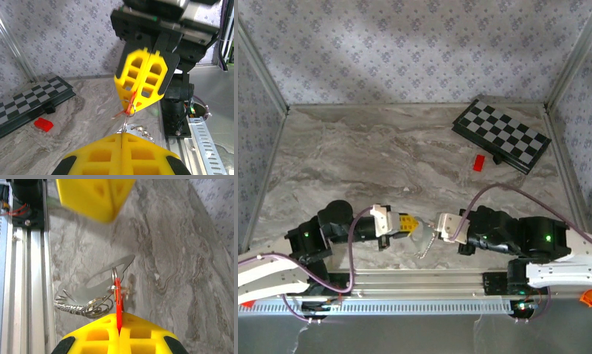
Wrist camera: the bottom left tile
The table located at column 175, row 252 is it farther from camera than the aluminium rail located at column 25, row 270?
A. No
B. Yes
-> B.
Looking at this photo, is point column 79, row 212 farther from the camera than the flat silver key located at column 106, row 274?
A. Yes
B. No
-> B.
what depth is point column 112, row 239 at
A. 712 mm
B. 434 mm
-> B.
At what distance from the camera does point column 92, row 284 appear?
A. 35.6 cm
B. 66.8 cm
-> A.
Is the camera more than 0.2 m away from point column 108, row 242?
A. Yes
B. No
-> A.
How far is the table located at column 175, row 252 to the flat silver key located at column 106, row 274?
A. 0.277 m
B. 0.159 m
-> A.
